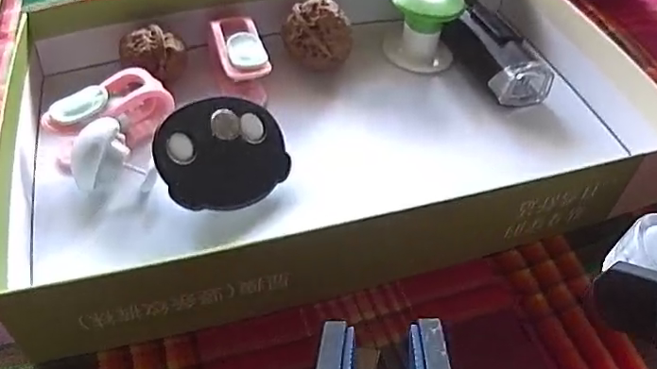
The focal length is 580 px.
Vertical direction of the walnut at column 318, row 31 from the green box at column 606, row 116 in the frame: up
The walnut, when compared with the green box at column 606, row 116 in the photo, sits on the left.
